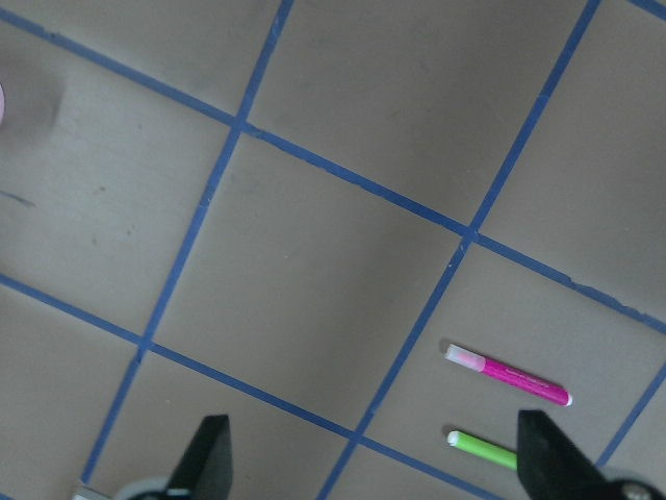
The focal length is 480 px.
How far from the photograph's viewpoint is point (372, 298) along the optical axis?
18.63 inches

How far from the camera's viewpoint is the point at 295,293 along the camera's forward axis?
475mm

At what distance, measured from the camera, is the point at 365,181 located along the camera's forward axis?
449mm

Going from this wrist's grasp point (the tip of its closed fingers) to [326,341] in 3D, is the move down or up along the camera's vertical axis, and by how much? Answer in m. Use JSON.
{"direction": "down", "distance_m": 0.033}

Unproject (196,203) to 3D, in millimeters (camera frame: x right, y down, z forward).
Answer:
(-132, -44, 459)

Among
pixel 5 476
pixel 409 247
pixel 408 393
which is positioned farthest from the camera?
pixel 5 476

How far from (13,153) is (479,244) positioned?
44.9cm

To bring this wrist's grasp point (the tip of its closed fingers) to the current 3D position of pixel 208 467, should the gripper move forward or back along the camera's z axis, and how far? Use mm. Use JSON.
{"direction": "back", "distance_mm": 39}

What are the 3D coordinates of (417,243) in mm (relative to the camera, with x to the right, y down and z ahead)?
(78, -7, 460)

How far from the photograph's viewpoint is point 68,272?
1.568 ft

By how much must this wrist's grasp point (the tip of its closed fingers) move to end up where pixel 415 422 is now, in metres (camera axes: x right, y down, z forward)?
(0.071, 0.120, 0.339)

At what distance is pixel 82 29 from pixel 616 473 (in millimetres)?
680

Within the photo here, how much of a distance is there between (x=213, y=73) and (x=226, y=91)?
0.73 inches

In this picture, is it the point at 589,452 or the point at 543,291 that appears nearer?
the point at 543,291

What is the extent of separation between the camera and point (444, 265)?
1.520 feet

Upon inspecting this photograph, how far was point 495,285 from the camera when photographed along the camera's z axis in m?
0.466

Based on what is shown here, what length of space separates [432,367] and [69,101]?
428 millimetres

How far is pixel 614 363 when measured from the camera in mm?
479

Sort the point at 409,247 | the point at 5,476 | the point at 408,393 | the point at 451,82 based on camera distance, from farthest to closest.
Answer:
the point at 5,476 → the point at 408,393 → the point at 409,247 → the point at 451,82

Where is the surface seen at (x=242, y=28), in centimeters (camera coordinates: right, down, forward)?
(-8.1, -19.4, 42.5)

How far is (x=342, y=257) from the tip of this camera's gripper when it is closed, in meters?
0.309

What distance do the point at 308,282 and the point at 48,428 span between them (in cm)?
32.6

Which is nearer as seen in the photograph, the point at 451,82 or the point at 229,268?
the point at 451,82

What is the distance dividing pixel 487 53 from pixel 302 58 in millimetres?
162

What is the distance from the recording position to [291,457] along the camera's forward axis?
513mm

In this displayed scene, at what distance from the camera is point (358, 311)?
0.476 m

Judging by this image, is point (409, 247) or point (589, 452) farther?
point (589, 452)
